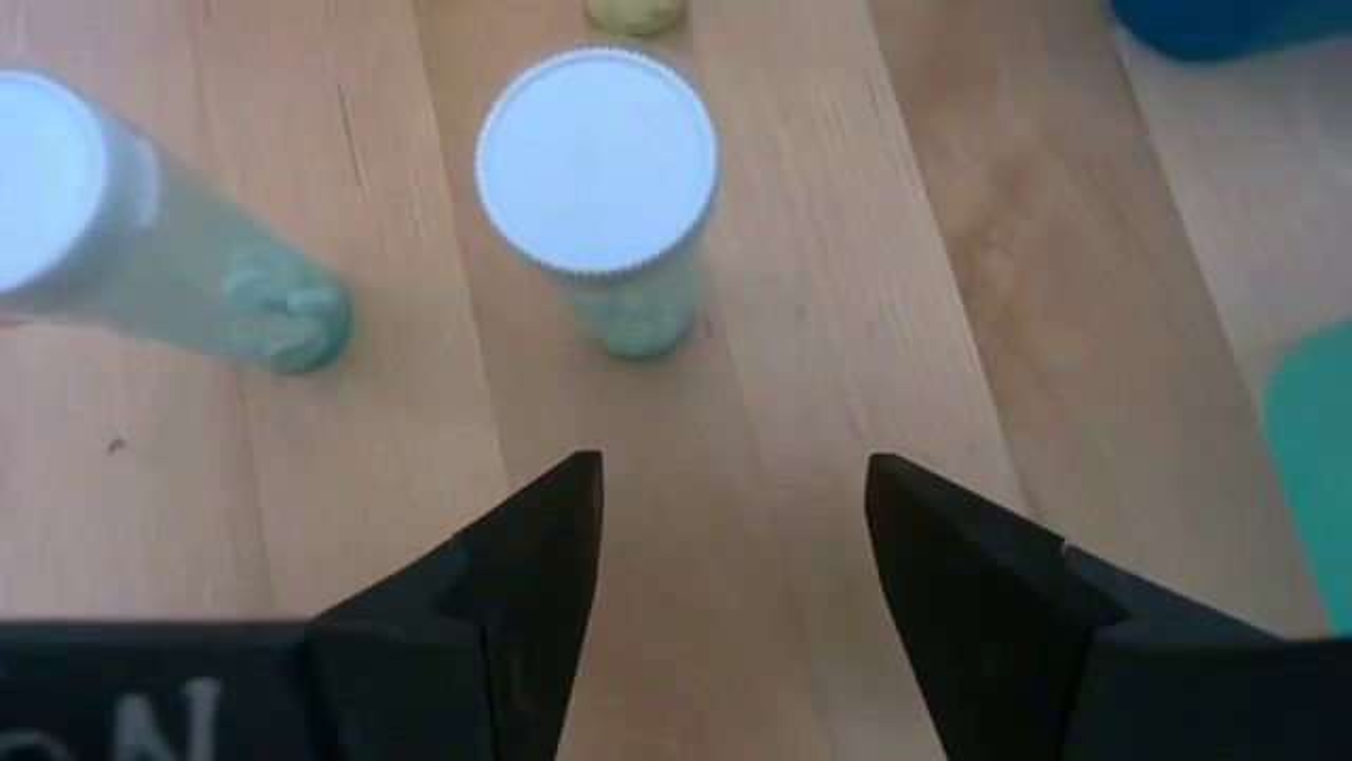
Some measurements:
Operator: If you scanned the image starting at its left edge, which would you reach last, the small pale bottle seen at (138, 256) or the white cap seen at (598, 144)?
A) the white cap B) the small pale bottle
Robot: A)
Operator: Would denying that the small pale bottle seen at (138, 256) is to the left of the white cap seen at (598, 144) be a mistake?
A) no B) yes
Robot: B)
